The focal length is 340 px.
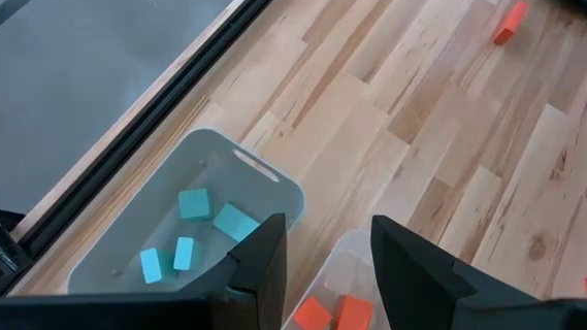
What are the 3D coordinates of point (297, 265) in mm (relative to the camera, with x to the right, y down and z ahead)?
(5, 114, 377)

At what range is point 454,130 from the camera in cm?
44.0

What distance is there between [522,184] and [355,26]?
12.41 inches

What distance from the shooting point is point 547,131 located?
44.6 centimetres

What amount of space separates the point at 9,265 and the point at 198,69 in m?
0.291

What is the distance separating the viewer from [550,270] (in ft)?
1.263

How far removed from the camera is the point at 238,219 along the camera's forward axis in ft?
1.224

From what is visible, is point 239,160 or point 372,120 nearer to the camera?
point 239,160

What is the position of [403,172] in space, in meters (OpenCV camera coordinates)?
(0.140, 0.010, 0.418)

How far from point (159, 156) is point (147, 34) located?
4.222 feet

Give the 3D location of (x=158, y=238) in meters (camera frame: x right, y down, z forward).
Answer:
(-0.150, 0.082, 0.375)

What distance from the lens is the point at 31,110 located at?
1348 millimetres

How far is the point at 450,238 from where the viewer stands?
39.3cm

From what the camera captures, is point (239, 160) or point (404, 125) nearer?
point (239, 160)

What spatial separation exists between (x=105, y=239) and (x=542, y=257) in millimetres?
486

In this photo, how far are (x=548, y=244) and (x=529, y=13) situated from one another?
362mm

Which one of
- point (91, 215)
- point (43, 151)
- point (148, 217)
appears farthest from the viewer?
point (43, 151)

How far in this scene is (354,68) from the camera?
0.463m

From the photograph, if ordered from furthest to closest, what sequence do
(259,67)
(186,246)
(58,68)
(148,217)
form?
(58,68)
(259,67)
(148,217)
(186,246)

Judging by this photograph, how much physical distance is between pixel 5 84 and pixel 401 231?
1776 millimetres

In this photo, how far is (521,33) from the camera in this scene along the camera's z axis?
1.633ft

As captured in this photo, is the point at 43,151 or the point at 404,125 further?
the point at 43,151

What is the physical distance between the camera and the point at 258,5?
1.567ft
